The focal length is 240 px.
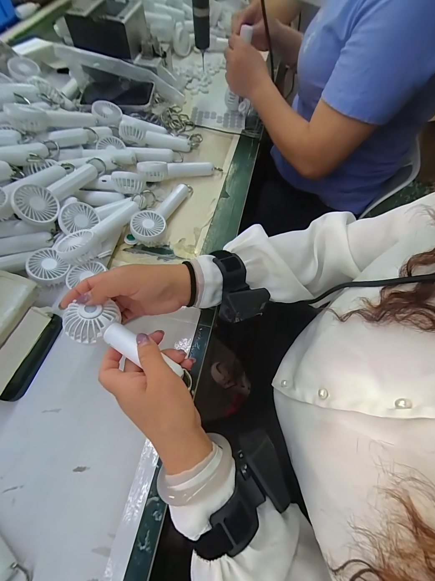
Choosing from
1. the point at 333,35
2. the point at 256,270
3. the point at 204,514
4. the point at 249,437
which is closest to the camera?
the point at 204,514

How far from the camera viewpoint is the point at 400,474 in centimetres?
15.6

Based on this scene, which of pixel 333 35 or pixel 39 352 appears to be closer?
pixel 39 352

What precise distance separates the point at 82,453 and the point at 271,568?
0.737 ft

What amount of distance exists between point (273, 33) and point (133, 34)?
0.31m

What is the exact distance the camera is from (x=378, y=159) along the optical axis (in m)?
0.51

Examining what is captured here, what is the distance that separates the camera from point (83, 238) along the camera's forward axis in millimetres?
354

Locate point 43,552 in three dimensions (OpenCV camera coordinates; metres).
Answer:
(-0.176, 0.265, 0.246)

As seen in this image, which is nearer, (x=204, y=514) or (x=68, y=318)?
(x=204, y=514)

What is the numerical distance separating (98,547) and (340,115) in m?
0.65

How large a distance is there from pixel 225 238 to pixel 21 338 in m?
0.33

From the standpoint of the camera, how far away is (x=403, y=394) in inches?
7.13

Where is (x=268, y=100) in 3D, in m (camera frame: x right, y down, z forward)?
(0.103, -0.387, 0.496)

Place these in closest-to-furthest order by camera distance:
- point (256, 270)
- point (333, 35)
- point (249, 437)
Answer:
point (249, 437) < point (256, 270) < point (333, 35)

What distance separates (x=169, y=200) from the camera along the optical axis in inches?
16.99

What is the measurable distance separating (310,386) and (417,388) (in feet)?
0.33

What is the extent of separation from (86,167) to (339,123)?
43.0cm

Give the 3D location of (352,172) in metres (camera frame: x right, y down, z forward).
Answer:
(0.296, -0.258, 0.533)

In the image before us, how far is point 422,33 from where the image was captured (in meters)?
0.33

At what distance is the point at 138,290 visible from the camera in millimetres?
271

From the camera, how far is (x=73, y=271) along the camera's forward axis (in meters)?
0.36

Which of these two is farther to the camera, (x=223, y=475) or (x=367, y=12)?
(x=367, y=12)

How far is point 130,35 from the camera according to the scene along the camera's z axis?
53.1 centimetres
